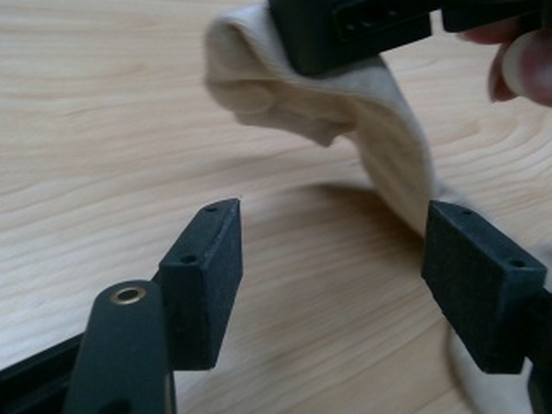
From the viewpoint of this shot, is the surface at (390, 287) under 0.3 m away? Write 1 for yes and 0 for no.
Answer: 1
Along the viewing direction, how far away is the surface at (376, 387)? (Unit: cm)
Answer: Roughly 12.9 cm
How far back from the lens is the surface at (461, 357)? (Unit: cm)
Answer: Roughly 14.1 cm
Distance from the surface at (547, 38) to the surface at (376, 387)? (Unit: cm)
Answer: Roughly 11.6 cm
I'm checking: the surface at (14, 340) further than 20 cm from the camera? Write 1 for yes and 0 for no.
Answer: 0
